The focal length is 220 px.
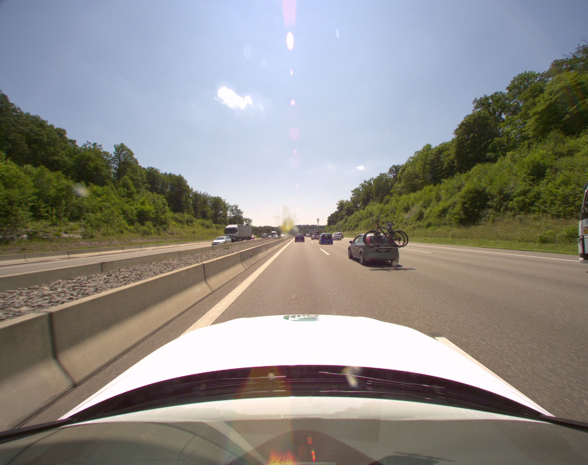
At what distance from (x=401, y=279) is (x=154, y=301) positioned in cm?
653

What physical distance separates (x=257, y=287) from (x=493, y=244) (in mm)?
24828

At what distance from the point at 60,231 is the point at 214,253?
3323 centimetres

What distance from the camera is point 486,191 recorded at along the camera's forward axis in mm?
27227

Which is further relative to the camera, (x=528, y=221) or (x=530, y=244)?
(x=528, y=221)

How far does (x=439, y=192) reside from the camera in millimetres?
40688

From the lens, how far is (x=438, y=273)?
7759 millimetres

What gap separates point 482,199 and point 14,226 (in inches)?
2174

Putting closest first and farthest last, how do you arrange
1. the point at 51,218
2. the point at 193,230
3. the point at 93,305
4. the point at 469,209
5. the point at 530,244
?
the point at 93,305, the point at 530,244, the point at 469,209, the point at 51,218, the point at 193,230

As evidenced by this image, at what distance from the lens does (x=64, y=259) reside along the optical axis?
73.2 feet

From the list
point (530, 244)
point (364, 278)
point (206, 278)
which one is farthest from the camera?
point (530, 244)

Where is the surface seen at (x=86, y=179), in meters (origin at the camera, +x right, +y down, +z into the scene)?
(-50.73, -12.34, 52.87)

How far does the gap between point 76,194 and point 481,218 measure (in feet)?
196

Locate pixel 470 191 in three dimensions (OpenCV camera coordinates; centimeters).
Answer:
(2222, -506, 2833)

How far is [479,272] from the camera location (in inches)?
308

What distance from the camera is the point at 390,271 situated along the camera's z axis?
27.0 feet

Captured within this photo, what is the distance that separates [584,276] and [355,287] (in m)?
7.48

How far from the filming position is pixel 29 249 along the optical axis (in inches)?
915

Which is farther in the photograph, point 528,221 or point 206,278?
point 528,221

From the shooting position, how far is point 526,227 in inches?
803

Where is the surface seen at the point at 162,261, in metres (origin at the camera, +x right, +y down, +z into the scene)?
(-4.74, 1.06, 7.71)

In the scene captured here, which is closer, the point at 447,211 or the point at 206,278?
the point at 206,278

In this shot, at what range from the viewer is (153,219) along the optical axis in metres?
50.5
